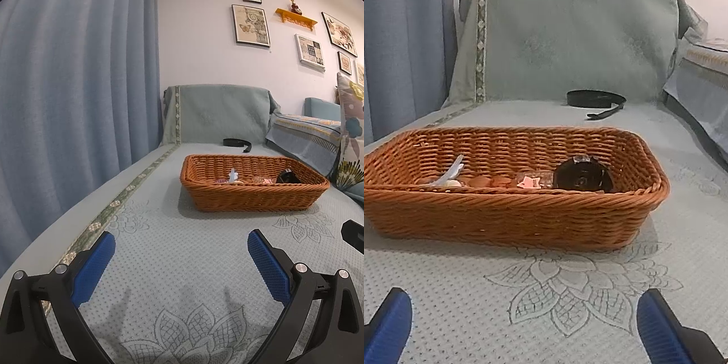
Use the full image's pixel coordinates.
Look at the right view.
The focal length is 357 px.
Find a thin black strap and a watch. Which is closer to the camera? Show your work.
Thin black strap: pixel (597, 100), depth ≈ 100.9 cm
Watch: pixel (582, 177), depth ≈ 33.3 cm
Compare the depths: 33.3 < 100.9
Closer to the camera: watch
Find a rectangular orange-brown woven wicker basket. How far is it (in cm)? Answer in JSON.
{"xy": [495, 221], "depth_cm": 28.2}
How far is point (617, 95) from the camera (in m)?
1.057
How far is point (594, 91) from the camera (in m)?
1.087
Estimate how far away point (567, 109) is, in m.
0.942
